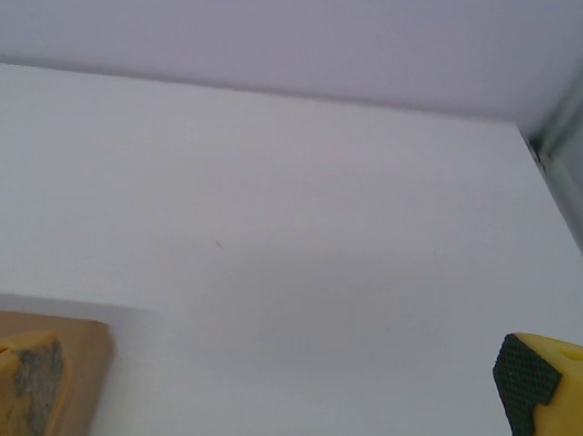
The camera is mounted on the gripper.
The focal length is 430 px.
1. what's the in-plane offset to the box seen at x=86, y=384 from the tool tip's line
13.0 centimetres left, 16.7 centimetres down
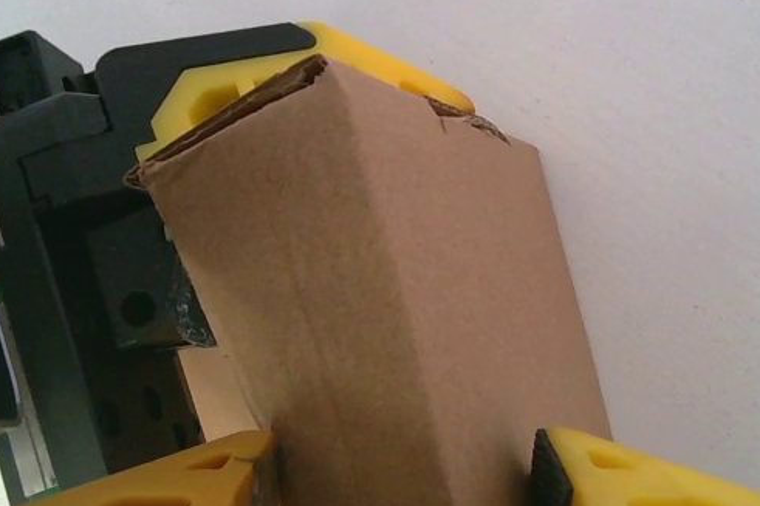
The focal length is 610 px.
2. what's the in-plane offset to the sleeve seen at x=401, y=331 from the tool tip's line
0.1 centimetres left, 2.8 centimetres up
